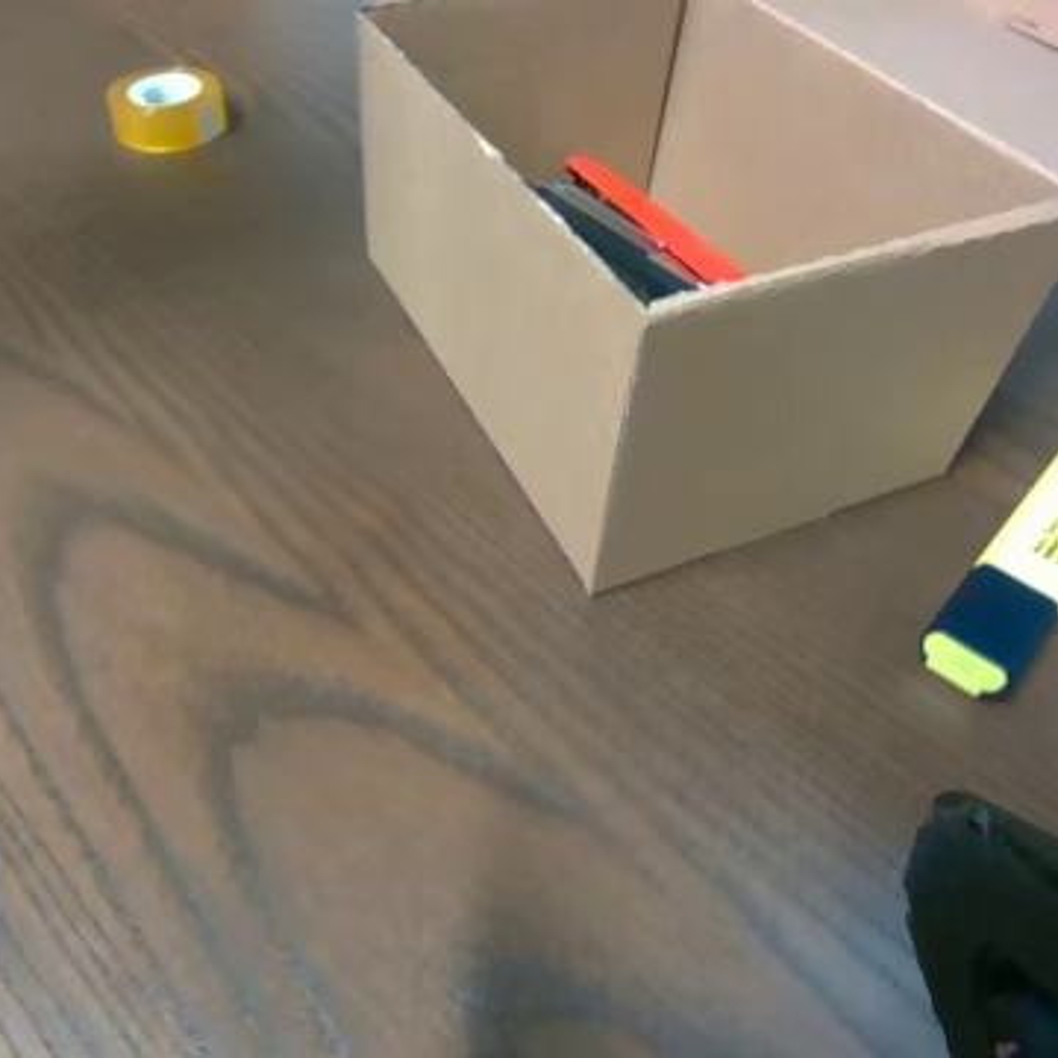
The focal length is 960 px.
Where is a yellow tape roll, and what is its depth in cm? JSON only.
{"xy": [163, 101], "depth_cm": 45.1}
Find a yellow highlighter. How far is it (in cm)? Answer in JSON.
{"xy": [985, 636], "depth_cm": 25.3}
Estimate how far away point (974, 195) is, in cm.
27.2
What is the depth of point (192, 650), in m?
0.27
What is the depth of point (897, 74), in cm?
29.7
